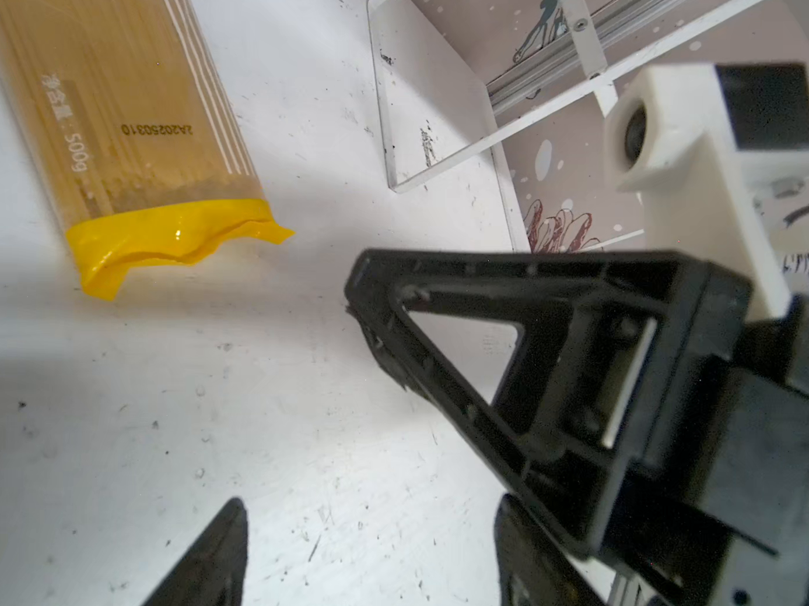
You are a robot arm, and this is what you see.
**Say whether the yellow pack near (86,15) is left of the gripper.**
Yes.

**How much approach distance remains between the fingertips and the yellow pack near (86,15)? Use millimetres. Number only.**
107

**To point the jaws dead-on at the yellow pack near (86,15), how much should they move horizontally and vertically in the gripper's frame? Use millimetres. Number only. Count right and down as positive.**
(-100, -106)

